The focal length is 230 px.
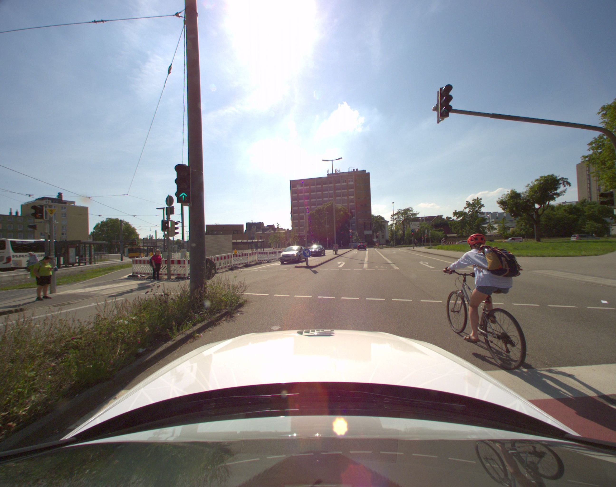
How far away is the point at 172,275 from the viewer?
12864 mm

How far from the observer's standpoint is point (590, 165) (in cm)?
2648

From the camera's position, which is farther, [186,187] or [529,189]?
[529,189]

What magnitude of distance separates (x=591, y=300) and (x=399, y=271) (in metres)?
6.67

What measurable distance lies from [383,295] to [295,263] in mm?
12600

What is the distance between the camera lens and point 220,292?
522 cm

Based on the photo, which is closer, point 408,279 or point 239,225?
point 408,279

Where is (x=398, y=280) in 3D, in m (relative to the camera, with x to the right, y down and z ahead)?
(3.46, 1.52, 9.26)

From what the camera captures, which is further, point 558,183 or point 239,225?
point 239,225

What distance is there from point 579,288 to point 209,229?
60.1 m

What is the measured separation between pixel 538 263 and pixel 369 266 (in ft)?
31.1

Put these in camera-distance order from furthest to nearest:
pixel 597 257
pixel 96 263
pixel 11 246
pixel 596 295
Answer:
pixel 96 263, pixel 11 246, pixel 597 257, pixel 596 295

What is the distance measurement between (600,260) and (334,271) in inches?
583

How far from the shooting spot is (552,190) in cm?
3606

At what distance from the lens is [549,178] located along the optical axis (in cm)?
3622

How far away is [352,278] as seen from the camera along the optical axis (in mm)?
10056

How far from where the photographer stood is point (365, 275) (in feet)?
36.1

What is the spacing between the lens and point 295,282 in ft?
31.4

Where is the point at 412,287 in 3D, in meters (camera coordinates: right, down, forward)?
(3.40, 1.52, 7.86)

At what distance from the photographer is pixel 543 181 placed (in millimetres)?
37102

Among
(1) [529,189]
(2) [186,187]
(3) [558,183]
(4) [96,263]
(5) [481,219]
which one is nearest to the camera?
(2) [186,187]

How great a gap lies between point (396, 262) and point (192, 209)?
618 inches

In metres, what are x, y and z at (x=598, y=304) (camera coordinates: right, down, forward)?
(6.66, 1.44, 5.36)
